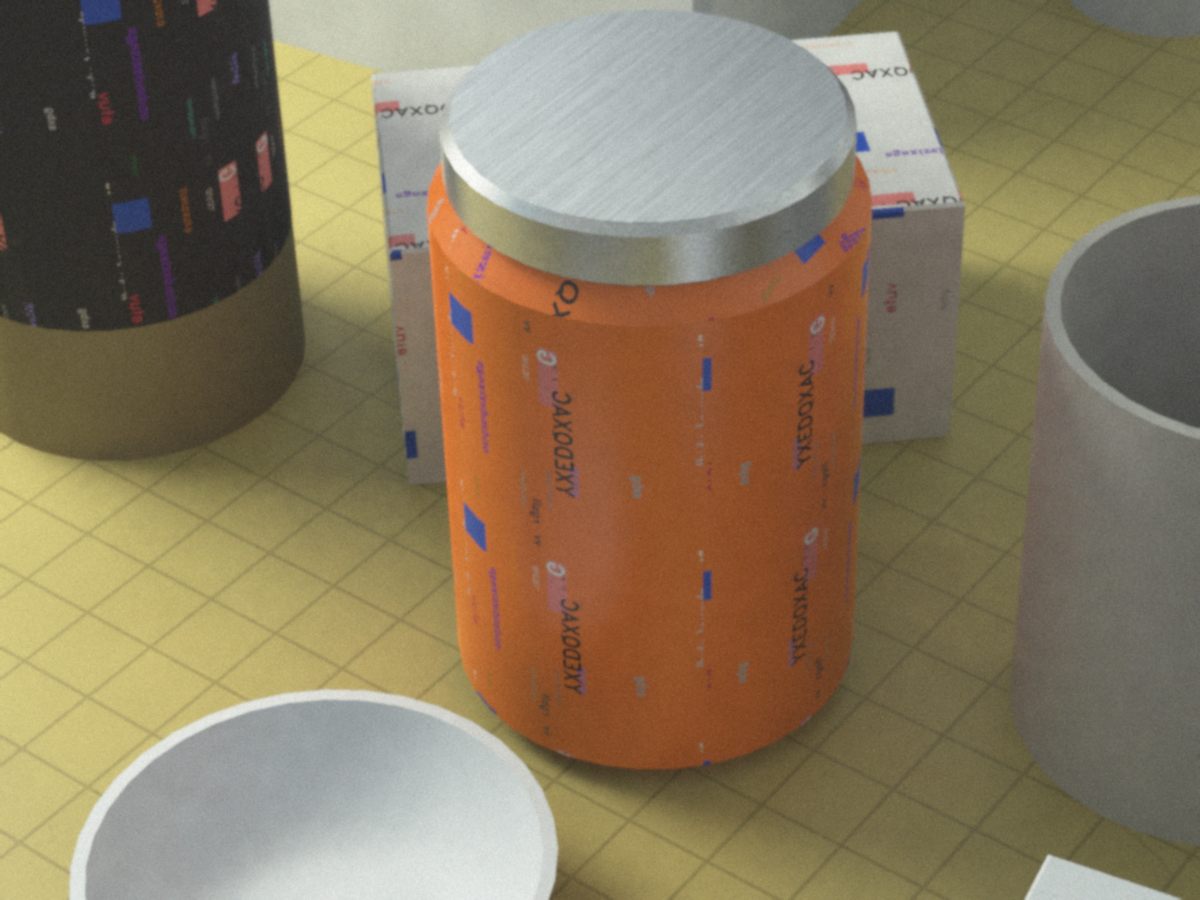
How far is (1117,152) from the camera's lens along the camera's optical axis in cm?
81.6

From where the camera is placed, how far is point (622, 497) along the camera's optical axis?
574 millimetres

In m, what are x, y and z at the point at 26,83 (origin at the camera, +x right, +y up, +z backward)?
(-0.129, 0.082, -0.650)

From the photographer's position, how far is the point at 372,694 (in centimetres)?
61.3

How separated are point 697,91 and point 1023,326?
0.20 metres

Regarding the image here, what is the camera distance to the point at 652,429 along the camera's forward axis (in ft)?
1.85

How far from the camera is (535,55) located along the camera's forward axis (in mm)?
587

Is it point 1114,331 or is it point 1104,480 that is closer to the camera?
point 1104,480

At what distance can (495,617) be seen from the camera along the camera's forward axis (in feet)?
2.02

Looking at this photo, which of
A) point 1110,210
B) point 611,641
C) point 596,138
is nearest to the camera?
point 596,138

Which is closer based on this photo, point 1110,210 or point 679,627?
point 679,627

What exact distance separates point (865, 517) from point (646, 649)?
0.368 feet

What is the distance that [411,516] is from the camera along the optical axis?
699 mm

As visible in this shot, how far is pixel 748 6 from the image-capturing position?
2.662 feet

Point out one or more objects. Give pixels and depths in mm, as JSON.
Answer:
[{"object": "jar", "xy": [652, 382], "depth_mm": 556}]

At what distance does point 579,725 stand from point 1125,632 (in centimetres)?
11.8

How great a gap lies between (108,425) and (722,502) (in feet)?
0.65

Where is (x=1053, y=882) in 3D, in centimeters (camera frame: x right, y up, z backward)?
(7.9, -7.5, -50.4)
